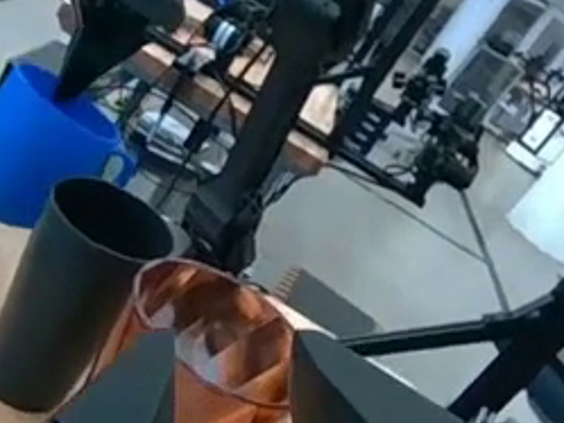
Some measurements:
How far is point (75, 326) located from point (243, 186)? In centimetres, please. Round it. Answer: 46 centimetres
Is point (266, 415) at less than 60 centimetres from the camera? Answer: Yes
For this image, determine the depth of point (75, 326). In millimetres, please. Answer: 388 millimetres
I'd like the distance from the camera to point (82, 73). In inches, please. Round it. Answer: 20 inches
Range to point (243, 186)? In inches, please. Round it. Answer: 33 inches
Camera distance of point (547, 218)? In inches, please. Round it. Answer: 211 inches
